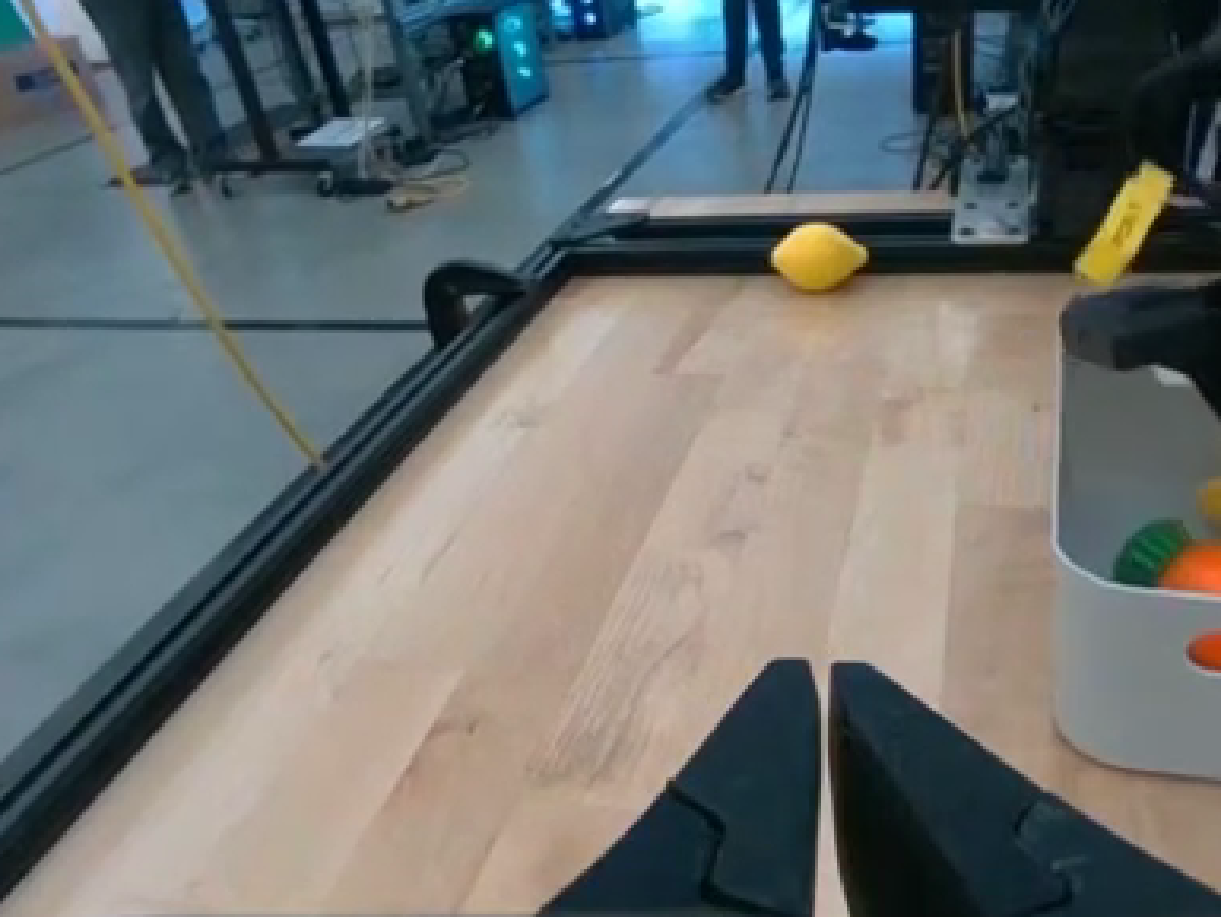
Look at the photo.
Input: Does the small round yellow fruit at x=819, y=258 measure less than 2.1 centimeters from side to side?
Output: No
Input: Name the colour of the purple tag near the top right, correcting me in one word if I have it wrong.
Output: Yellow
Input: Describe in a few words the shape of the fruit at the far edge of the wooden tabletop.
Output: Oval with pointed ends
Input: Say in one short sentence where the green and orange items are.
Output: They are in the light grey bin on the right.
